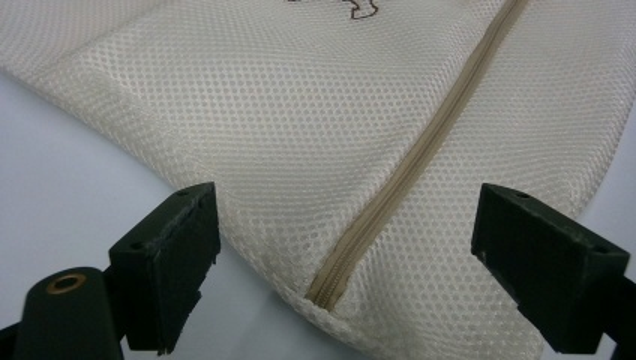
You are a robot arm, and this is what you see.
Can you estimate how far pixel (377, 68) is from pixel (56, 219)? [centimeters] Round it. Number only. 20
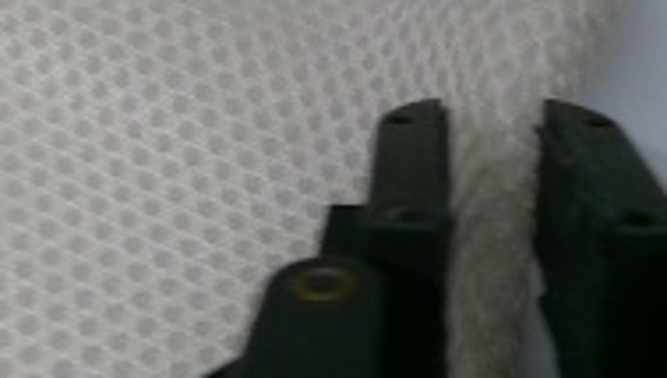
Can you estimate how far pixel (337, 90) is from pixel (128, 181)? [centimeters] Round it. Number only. 4
